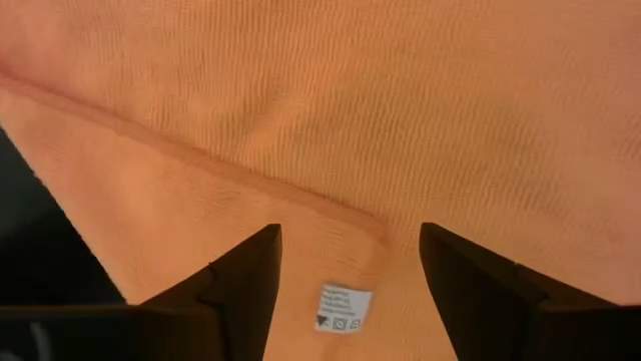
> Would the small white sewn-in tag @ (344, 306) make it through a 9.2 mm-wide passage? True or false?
false
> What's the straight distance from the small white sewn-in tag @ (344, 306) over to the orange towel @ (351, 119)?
79 mm
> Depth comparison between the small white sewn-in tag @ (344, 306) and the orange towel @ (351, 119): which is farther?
the small white sewn-in tag
